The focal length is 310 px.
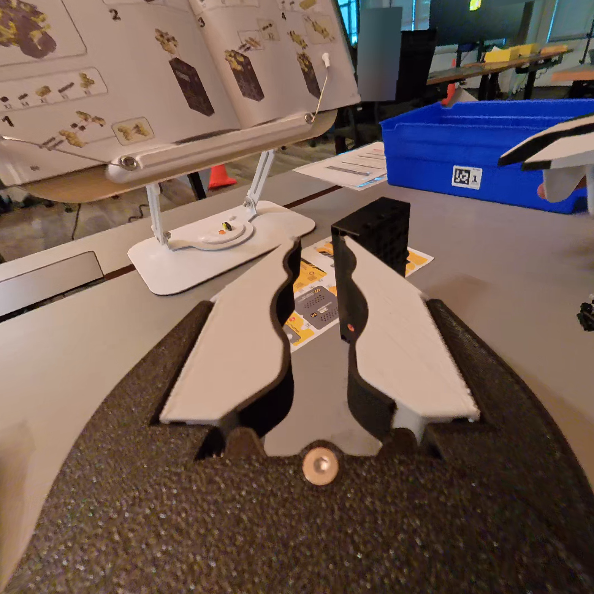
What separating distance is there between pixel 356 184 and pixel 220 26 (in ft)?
1.055

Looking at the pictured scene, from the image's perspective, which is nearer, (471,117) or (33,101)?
(33,101)

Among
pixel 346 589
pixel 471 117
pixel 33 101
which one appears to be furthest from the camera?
pixel 471 117

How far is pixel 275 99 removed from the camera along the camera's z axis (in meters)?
0.302

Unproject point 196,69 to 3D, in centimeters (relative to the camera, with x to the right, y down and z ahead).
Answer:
(-8.6, -20.0, 26.0)

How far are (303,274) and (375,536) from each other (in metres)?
0.296

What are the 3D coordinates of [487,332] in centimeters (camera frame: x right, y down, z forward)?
(15.4, 2.7, 23.4)

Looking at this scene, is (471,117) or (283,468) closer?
(283,468)

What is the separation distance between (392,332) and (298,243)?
6.4 cm

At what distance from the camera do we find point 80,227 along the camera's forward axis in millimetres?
2593

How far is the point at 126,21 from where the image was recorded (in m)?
0.233

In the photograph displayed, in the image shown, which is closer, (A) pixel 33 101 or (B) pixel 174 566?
(B) pixel 174 566

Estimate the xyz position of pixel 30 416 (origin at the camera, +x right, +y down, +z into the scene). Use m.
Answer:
(-0.189, 0.084, 0.249)

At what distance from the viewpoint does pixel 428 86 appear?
2.242 m

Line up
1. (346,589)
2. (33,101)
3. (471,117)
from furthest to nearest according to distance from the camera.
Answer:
1. (471,117)
2. (33,101)
3. (346,589)

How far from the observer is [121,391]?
0.074m

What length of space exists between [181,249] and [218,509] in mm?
407

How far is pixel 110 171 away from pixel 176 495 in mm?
264

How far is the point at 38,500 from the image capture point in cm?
20.1

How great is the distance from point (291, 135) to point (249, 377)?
321 mm

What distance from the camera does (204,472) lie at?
5.5 centimetres

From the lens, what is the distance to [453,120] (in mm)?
542

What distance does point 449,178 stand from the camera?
426 mm
